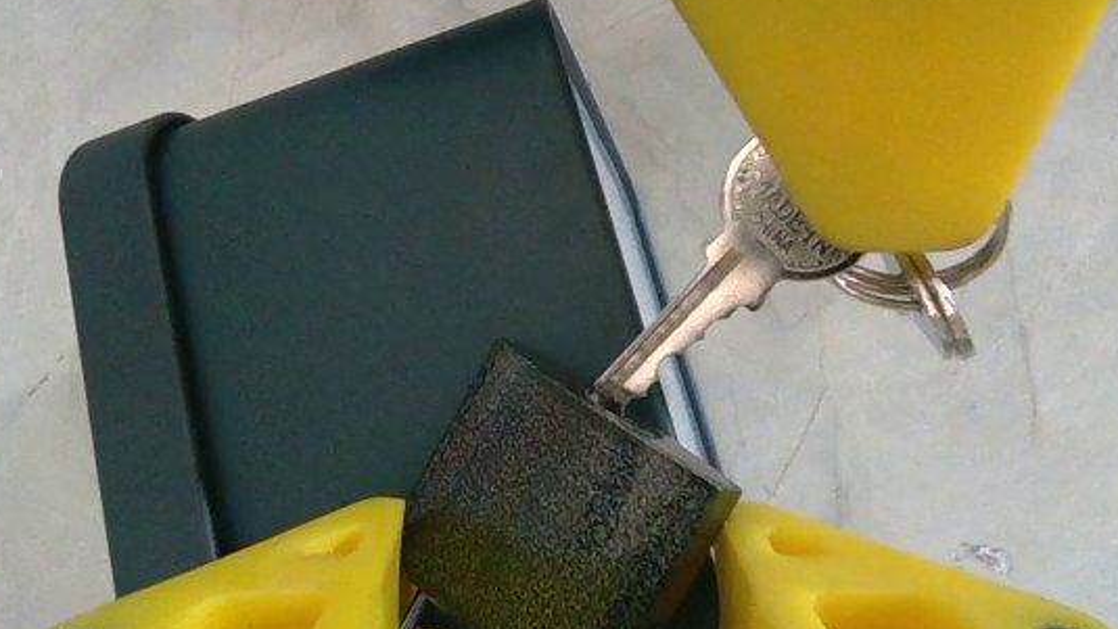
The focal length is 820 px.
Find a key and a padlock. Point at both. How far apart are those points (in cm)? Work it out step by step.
Key: pixel (690, 322), depth ≈ 8.9 cm
Padlock: pixel (563, 538), depth ≈ 8.2 cm
Gap across the image ≈ 2.5 cm
Depth gap = 8.9 - 8.2 = 0.7 cm
Straight-line distance = √(gap across the image² + depth gap²) = √(2.5² + 0.7²) = 2.6 cm
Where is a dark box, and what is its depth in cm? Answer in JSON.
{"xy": [364, 278], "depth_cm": 11.2}
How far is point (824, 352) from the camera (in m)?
0.212
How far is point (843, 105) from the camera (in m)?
0.065
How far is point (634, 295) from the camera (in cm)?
10.1
